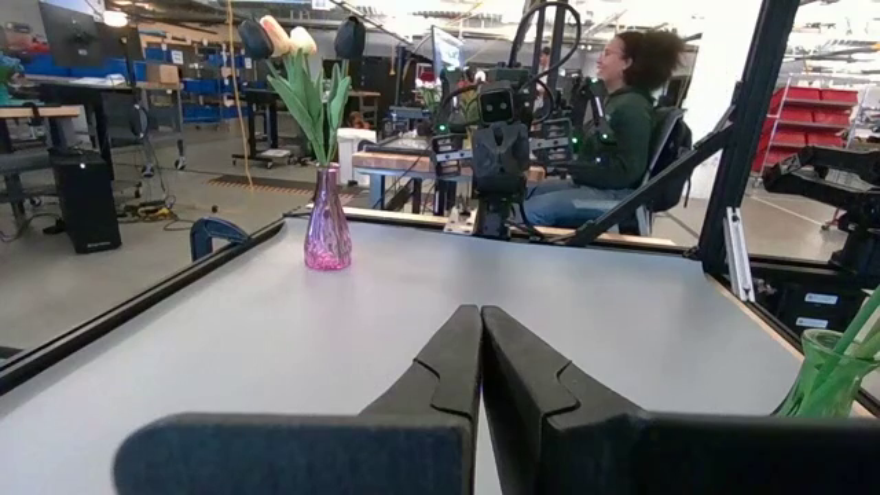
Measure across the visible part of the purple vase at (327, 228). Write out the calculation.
Physical span ≈ 14.2 cm
Edges: (327, 168), (327, 270)
Apparent span = 270 − 168 = 102 px
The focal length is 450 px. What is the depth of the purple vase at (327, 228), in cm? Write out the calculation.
Distance = focal length × physical span / apparent span = 450 × 14.2 / 102 = 62.6 cm
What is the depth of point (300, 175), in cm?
522.0
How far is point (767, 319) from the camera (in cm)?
55.9
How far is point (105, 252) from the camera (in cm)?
287.2
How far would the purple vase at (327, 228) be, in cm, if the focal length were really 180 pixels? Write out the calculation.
Distance = focal length × physical span / apparent span = 180 × 14.2 / 102 = 25.1 cm
